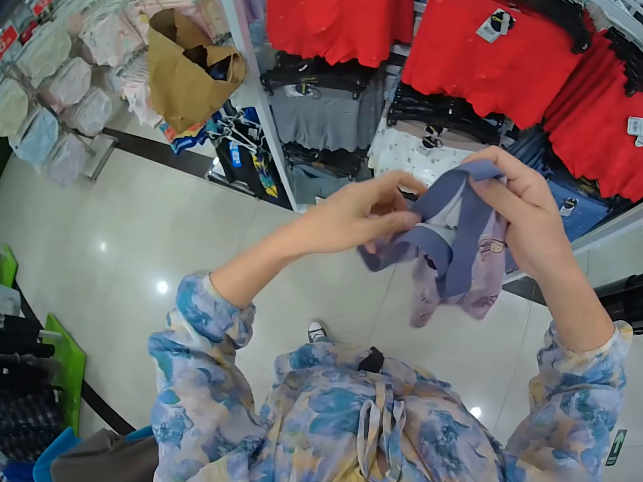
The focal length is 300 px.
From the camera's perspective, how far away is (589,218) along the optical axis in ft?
1.982

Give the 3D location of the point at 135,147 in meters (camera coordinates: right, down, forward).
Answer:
(-1.695, -0.818, 2.166)

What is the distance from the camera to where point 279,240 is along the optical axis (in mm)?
275

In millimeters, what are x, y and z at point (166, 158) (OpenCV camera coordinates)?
(-1186, -613, 1946)

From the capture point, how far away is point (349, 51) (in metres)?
0.563

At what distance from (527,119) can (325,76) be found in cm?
50.2

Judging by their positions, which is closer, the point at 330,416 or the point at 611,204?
the point at 330,416

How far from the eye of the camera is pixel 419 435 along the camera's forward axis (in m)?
0.215

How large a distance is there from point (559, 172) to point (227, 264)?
80.0cm

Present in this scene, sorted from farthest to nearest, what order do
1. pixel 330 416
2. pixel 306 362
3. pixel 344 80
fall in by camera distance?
1. pixel 344 80
2. pixel 306 362
3. pixel 330 416

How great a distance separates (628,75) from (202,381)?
77.3 cm

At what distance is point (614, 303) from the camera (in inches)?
35.17

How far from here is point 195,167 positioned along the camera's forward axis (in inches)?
73.47

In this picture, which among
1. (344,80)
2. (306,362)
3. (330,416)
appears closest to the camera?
(330,416)

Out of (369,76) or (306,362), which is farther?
(369,76)

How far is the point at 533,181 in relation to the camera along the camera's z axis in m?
0.175

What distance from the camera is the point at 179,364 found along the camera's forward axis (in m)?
0.272

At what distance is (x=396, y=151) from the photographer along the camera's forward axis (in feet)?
2.514

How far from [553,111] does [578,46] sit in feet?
0.763

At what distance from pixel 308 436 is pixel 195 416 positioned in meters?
0.106

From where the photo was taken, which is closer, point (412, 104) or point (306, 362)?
point (306, 362)

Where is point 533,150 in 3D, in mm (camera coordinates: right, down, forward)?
(586, -268, 647)

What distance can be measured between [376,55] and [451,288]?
20.46 inches
